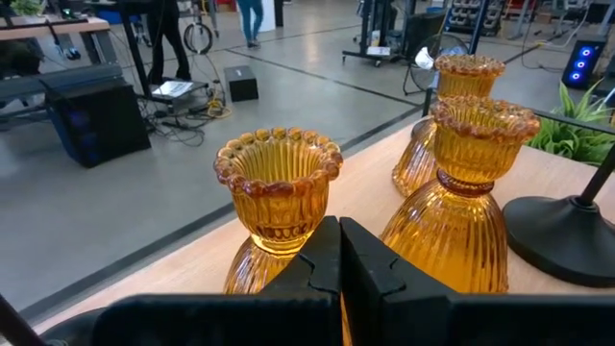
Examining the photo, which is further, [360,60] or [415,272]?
[360,60]

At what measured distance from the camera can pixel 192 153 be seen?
222.3 cm

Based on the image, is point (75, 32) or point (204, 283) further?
point (75, 32)

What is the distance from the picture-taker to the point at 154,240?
1.533 meters

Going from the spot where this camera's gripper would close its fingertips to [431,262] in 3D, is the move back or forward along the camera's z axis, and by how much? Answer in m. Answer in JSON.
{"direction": "forward", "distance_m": 0.032}

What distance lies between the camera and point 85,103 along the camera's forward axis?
1912 millimetres

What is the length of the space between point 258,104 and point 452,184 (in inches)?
115.08

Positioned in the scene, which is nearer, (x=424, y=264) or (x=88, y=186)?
(x=424, y=264)

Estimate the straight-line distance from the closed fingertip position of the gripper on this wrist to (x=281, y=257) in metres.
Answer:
0.024

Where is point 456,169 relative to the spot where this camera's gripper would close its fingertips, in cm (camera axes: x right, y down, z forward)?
(5.0, -2.2, 1.7)

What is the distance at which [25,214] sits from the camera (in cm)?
170.8

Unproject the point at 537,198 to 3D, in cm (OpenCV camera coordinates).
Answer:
(14.7, 1.5, 19.9)

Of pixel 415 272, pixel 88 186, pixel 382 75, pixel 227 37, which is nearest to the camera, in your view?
pixel 415 272

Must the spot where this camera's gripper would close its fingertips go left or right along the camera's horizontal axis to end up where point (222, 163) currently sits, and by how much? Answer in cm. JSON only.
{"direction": "left", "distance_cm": 4.0}

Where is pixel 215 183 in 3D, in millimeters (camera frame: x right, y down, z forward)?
(-583, 45, 1922)

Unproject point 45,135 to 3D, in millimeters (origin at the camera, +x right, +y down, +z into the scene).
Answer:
(-2115, -319, 2460)

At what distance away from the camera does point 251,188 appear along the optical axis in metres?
0.095

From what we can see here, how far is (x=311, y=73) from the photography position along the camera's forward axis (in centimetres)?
361.6

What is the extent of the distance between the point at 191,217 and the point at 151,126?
3.972ft

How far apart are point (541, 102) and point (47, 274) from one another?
3755mm

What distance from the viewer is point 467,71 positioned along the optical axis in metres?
0.180

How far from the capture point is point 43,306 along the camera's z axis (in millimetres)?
1251

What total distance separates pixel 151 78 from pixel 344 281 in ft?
10.920

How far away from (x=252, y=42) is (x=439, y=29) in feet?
8.660

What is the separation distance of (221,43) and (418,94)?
312.1cm

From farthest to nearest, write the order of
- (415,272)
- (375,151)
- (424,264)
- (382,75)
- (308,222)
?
(382,75) > (375,151) > (424,264) > (308,222) > (415,272)

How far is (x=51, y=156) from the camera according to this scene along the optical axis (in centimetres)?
220.6
